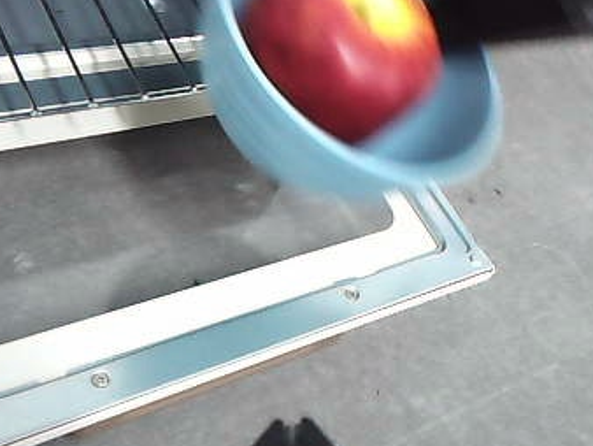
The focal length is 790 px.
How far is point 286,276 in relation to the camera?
362 mm

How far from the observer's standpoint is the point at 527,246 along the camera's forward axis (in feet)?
1.614

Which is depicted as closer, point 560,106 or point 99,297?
point 99,297

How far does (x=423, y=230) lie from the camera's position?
1.357ft

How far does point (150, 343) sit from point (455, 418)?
17.0 centimetres

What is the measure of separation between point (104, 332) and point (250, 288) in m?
0.068

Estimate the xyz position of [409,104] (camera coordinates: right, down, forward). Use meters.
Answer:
(0.044, -0.047, 0.315)

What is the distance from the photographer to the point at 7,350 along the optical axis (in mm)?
297

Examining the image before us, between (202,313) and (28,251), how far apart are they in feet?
0.312

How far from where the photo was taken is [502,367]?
0.431 metres

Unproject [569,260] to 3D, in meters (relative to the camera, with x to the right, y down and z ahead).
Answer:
(0.170, 0.024, 0.499)

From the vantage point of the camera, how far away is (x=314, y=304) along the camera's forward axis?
35.6 centimetres

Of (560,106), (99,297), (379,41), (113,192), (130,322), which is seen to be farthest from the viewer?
(560,106)

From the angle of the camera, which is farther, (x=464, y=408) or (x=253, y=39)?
(x=464, y=408)

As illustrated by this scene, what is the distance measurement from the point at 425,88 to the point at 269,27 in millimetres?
67

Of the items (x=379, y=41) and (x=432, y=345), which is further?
(x=432, y=345)

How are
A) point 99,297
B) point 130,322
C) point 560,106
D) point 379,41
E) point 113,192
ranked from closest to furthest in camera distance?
1. point 379,41
2. point 130,322
3. point 99,297
4. point 113,192
5. point 560,106

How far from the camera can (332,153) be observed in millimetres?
271

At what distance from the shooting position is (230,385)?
1.205 ft

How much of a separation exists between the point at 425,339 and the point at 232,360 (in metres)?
0.138

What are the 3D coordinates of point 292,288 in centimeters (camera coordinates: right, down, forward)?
(-0.2, 3.0, 35.8)

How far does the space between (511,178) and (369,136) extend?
0.236 metres

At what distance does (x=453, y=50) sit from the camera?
353 millimetres
